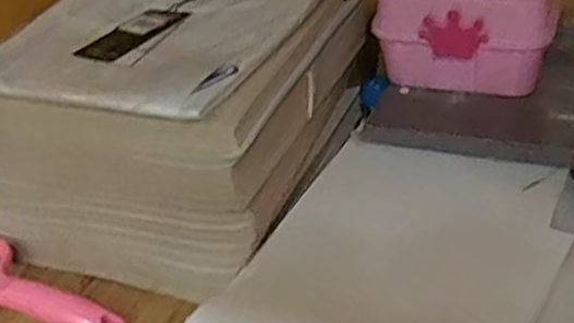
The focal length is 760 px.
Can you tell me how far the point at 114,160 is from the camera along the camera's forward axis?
621mm

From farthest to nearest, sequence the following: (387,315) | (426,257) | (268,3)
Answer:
(268,3)
(426,257)
(387,315)

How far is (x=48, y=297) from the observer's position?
626mm

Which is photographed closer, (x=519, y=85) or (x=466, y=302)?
(x=466, y=302)

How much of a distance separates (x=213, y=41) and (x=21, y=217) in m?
0.237

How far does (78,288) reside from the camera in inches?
27.18

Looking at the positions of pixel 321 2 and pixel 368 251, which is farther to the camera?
pixel 321 2

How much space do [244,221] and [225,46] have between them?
0.152 meters

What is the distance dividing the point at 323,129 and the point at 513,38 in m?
0.202

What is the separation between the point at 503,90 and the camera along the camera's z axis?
0.752 metres

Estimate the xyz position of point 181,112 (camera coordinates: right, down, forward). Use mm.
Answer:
(-79, -37, 568)

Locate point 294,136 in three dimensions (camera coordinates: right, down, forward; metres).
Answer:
(0.006, -0.023, 0.682)

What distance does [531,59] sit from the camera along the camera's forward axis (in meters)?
0.722

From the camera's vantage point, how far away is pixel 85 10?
760 millimetres

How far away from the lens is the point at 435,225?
0.658 meters

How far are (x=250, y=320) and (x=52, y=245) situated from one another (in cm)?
24.4

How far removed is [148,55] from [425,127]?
0.929 feet

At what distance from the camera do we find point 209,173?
59.6 centimetres

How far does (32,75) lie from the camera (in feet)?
2.117

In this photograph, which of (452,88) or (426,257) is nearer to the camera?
(426,257)

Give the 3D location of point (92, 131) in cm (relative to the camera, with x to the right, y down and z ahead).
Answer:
(-15.6, -2.4, 61.2)

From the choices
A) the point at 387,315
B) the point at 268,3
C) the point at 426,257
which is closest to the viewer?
the point at 387,315

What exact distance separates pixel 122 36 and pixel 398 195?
293 millimetres
